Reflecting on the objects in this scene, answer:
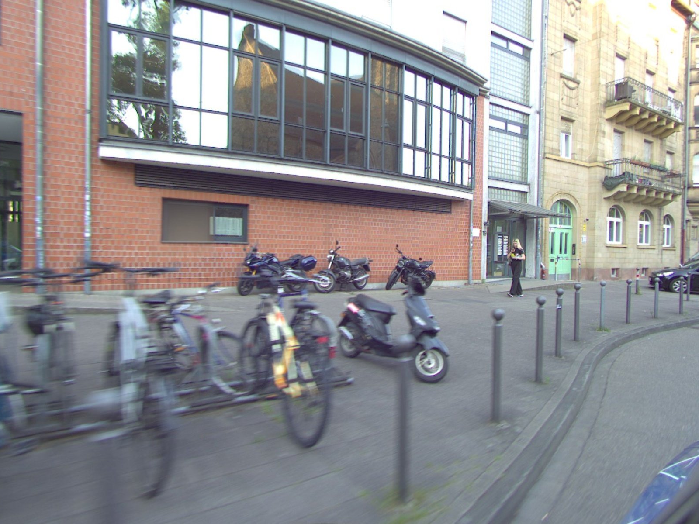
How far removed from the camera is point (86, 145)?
29.9 ft

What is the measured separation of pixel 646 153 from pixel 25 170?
2724 centimetres

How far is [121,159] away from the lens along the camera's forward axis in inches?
381

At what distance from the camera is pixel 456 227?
638 inches

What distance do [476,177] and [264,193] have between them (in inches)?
334

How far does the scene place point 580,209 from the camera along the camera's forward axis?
21.1m

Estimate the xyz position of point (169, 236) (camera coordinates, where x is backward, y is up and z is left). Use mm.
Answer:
(-10468, 601, 4443)

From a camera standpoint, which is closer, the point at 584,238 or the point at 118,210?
the point at 118,210

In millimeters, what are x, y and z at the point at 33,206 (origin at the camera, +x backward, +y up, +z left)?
(-8738, 1118, 6641)

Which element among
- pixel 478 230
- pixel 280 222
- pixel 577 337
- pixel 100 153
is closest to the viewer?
pixel 577 337

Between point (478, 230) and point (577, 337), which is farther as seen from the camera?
point (478, 230)

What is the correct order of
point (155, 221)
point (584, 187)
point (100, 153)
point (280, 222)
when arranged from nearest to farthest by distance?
1. point (100, 153)
2. point (155, 221)
3. point (280, 222)
4. point (584, 187)

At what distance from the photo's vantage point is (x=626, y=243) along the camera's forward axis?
2262 centimetres

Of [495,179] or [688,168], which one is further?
[688,168]

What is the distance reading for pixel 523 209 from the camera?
1607cm

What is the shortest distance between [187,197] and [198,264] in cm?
164

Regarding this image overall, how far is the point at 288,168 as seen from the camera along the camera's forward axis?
11158 mm

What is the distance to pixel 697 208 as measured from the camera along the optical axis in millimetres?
28679

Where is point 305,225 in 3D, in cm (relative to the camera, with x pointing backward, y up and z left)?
(-1251, 104, 129)

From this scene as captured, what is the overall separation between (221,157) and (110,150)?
94.4 inches

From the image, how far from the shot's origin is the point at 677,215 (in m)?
27.3

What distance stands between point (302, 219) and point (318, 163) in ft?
5.51

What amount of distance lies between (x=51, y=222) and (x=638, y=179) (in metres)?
23.5
